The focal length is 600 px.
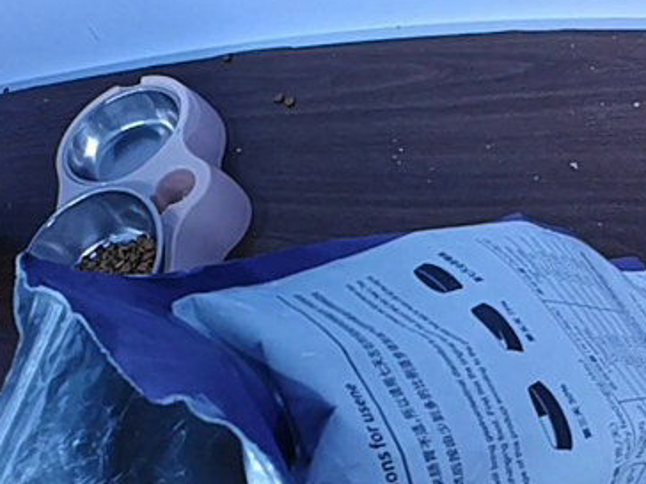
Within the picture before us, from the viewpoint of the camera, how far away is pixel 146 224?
438mm

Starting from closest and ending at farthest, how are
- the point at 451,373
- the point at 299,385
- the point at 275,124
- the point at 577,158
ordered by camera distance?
the point at 299,385
the point at 451,373
the point at 577,158
the point at 275,124

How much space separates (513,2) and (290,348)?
0.50 metres

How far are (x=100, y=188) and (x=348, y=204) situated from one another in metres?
0.19

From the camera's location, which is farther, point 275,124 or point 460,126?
point 275,124

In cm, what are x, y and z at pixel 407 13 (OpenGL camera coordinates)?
(8.3, 22.3, -55.7)

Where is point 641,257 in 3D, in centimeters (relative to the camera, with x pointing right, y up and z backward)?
(21.5, -1.2, -36.8)

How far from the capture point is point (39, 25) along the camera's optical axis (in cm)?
64.1

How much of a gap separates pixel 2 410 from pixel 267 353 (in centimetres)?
8.1

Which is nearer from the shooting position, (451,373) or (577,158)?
(451,373)

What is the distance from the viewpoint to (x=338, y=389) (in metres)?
0.13

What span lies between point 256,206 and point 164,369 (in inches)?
15.01

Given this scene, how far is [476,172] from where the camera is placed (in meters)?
0.44

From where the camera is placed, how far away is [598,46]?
1.573 ft

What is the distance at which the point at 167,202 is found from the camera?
45.0cm

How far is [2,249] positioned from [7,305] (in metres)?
0.07

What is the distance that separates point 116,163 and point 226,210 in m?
0.15

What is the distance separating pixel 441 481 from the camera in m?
0.12

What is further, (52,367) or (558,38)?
(558,38)

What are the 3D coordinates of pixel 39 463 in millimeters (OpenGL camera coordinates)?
(-74, -59, -140)

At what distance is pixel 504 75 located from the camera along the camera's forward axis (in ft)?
1.60

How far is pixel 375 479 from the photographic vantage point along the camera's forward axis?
0.11m

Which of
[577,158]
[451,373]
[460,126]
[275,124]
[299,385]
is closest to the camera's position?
[299,385]
